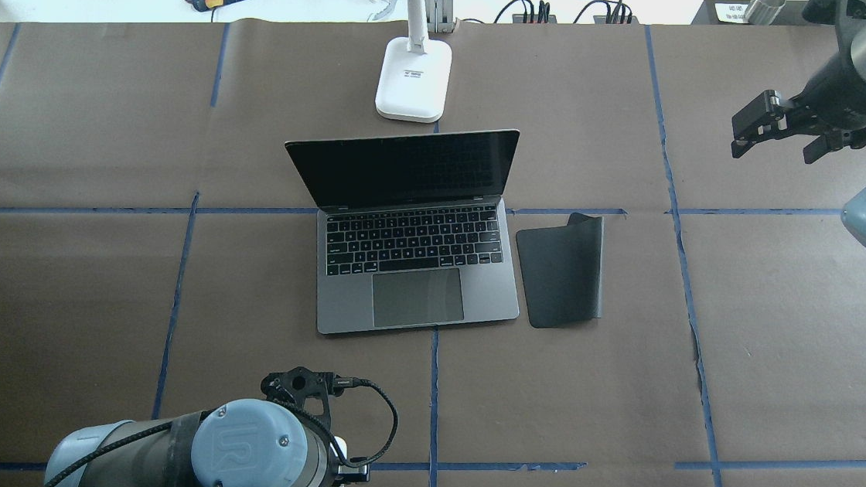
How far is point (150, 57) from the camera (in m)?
1.01
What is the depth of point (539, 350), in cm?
81.8
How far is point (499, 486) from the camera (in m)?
0.75
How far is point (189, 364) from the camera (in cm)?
80.0
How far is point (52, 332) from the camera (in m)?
0.82
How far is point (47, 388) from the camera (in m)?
0.79
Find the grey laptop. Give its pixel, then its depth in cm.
(432, 212), 88.8 cm
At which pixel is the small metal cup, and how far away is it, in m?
(763, 11), 1.071 m
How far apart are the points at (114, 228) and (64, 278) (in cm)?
10.5
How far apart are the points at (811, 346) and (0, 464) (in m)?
1.19
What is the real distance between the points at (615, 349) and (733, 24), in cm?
70.3
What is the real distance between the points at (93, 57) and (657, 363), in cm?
112.5
